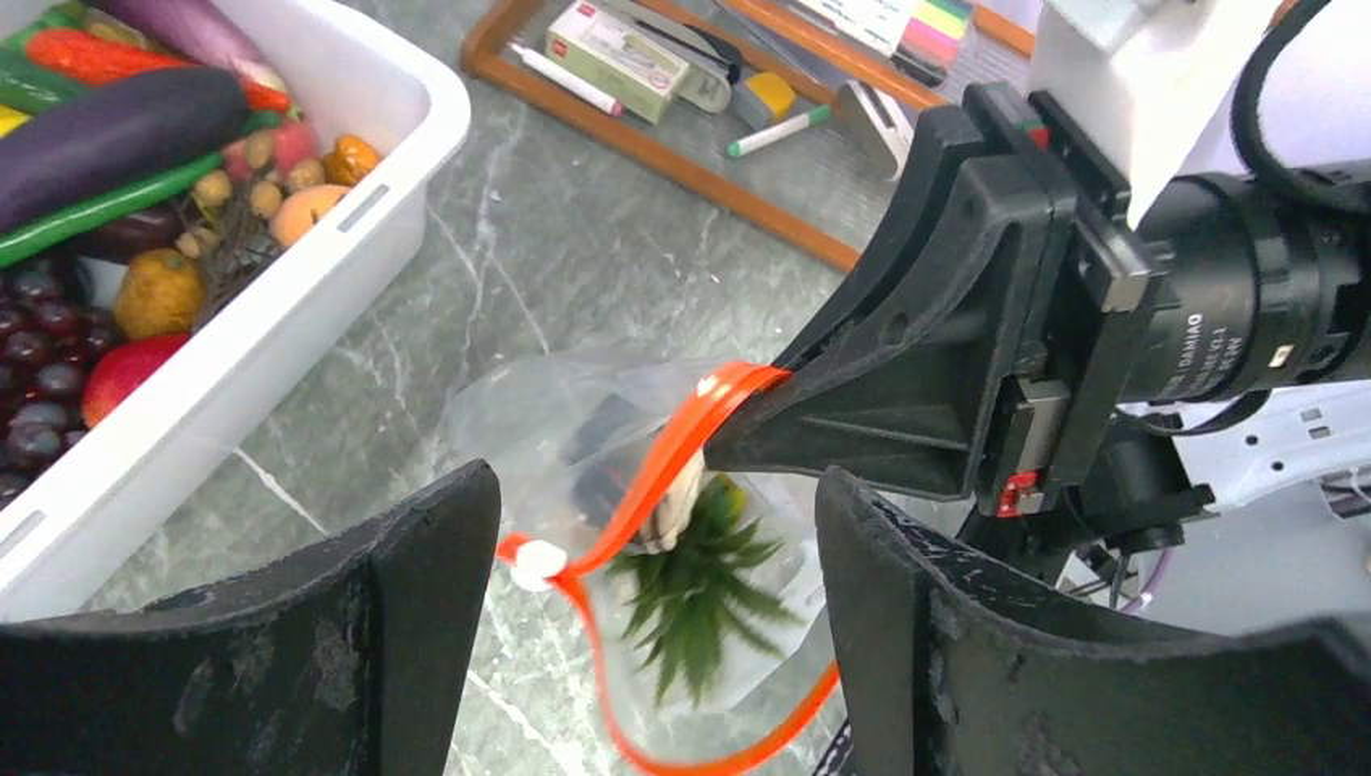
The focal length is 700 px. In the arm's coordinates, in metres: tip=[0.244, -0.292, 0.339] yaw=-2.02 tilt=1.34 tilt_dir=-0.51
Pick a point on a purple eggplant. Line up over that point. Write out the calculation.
Purple eggplant: pixel (134, 128)
Where the gripper would land: (597, 556)
Error right in the image ~ -0.249 m
Error up in the image ~ 0.238 m
Image right, in the arm's axes = (cos(yaw), sin(yaw)) = (cos(-2.02), sin(-2.02)) = (-0.434, -0.901)
Image up, in the arm's axes = (-sin(yaw), cos(yaw)) = (0.901, -0.434)
Move = error right * image right + error up * image up = -0.249 * (-0.434, -0.901) + 0.238 * (0.901, -0.434) = (0.323, 0.121) m
Goal = tip + move = (0.244, -0.292) + (0.323, 0.121) = (0.567, -0.171) m
Distance to move = sqrt(0.323**2 + 0.121**2) = 0.345 m
Lined up before moving (within 0.02 m)? 0.345 >= 0.02, so no
